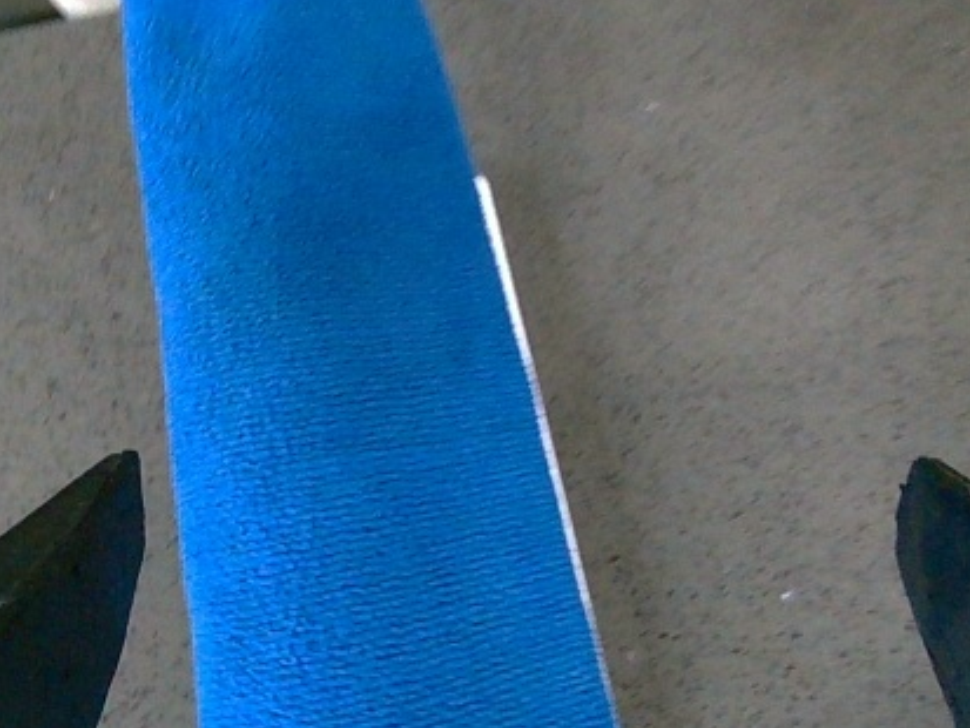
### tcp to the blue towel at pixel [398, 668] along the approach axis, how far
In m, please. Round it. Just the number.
0.06

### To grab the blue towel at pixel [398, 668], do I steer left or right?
left

